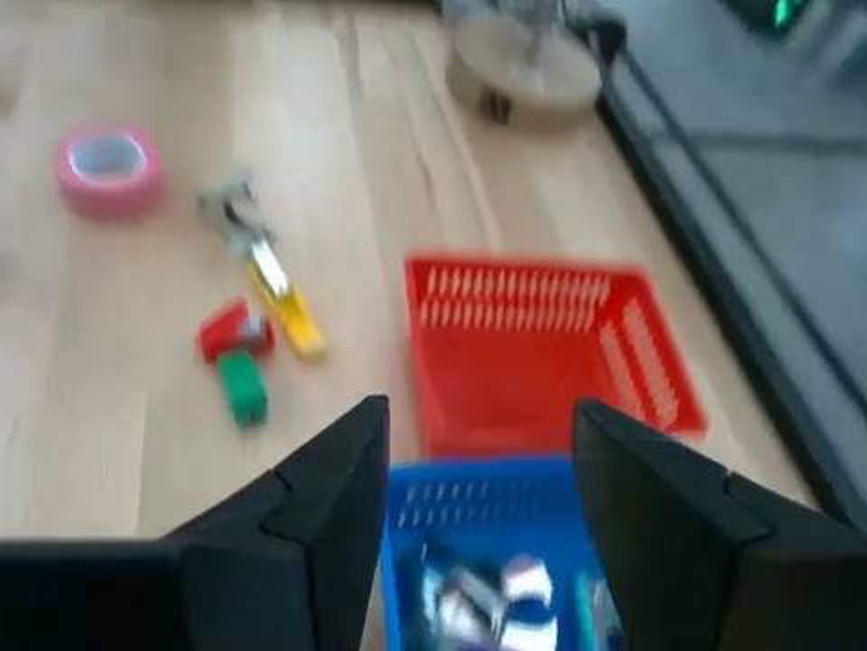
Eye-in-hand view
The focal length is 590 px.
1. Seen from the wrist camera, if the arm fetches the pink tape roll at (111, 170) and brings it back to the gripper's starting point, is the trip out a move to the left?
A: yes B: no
A: yes
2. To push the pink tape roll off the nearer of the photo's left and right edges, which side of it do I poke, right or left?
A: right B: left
A: right
